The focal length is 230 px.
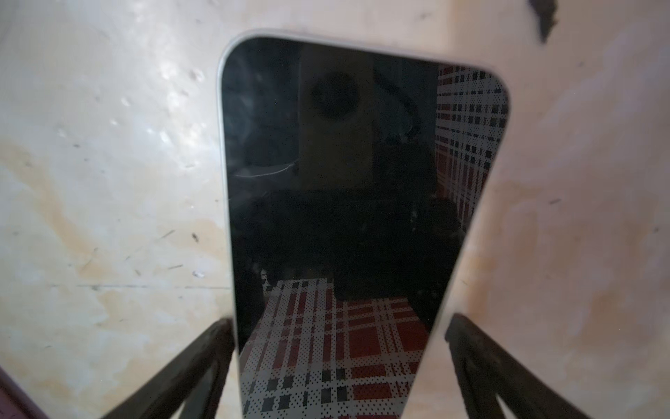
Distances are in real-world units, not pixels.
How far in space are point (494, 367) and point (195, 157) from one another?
107 millimetres

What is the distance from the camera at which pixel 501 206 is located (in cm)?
7.9

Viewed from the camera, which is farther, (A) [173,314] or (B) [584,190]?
(A) [173,314]

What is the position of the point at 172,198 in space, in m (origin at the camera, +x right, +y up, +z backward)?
(-0.055, 0.002, -0.077)

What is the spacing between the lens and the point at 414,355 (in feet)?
0.349

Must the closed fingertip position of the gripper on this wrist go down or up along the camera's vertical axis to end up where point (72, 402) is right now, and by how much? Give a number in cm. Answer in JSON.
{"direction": "down", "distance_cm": 4.4}

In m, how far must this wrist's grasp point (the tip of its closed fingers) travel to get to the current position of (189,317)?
0.064

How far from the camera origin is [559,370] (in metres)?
0.114

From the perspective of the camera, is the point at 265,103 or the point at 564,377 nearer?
the point at 265,103

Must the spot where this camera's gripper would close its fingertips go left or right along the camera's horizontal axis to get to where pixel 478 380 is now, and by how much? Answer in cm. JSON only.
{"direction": "right", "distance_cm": 4.8}

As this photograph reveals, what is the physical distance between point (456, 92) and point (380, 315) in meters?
0.080

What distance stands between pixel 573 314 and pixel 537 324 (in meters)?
0.014

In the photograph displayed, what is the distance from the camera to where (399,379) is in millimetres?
112

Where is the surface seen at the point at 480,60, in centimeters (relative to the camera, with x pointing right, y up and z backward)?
(3.8, 3.6, -6.2)

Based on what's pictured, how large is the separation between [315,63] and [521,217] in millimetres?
82

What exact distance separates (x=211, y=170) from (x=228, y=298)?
0.050 meters

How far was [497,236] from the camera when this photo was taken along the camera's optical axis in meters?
0.084

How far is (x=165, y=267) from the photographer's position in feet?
0.290

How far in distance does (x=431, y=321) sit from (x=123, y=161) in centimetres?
12.3

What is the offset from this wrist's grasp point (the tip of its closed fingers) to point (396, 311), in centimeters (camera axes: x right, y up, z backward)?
(2.4, 1.0, -0.1)

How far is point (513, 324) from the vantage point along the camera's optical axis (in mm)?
102

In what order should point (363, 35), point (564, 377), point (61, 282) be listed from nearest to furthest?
point (363, 35), point (61, 282), point (564, 377)

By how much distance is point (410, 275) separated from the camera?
90mm

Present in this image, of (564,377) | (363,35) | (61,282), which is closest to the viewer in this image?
(363,35)

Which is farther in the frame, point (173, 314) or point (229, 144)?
point (173, 314)

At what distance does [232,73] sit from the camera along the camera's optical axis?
6.2cm

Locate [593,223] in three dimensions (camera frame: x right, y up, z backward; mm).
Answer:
(90, -6, -82)
